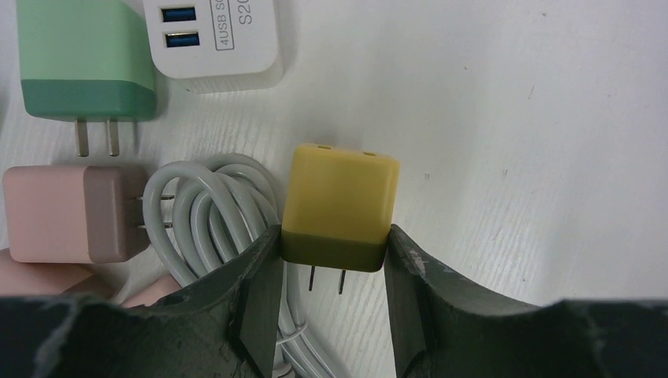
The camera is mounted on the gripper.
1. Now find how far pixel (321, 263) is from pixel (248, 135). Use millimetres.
75 mm
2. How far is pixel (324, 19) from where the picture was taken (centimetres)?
16.2 cm
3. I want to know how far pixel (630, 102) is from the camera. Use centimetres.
18.5 cm
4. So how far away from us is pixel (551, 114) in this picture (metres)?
0.181 m
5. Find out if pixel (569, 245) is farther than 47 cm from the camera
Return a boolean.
false
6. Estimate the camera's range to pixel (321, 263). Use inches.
5.1 in
